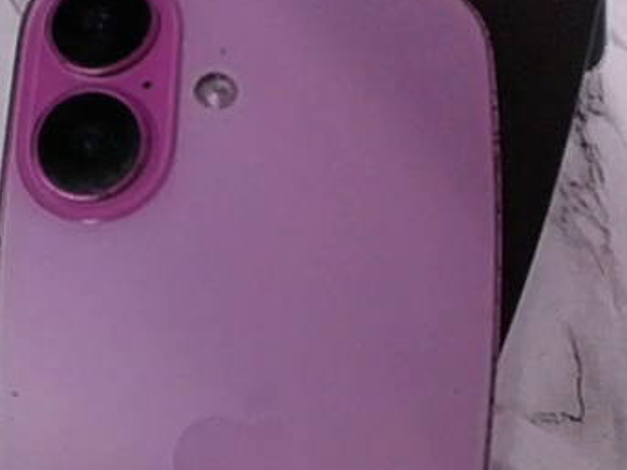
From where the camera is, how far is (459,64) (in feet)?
0.290

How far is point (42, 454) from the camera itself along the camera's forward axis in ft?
0.236

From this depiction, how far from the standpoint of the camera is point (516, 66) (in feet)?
0.324

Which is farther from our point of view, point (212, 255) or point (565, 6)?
point (565, 6)

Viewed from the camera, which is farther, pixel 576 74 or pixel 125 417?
pixel 576 74

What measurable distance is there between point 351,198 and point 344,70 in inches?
0.72

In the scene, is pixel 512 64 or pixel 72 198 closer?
pixel 72 198

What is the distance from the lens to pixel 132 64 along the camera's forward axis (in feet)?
0.268

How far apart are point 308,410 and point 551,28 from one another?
7.5cm

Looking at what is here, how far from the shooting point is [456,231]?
8.5 cm

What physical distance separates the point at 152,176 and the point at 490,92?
5.0 cm

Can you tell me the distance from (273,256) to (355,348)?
0.016m

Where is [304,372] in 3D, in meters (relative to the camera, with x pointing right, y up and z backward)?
(-0.001, -0.017, -0.079)

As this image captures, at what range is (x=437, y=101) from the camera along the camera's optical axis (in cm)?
8.7

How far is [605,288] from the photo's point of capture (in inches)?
4.50

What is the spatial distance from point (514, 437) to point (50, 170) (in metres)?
0.087

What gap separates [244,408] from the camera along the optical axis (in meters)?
0.077

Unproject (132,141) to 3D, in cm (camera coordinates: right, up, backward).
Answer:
(-2.3, 1.3, -8.0)

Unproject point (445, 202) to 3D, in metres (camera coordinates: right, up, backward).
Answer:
(0.018, 0.005, -0.086)

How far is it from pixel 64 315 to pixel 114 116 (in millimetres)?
27

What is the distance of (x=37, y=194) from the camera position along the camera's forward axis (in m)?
0.077
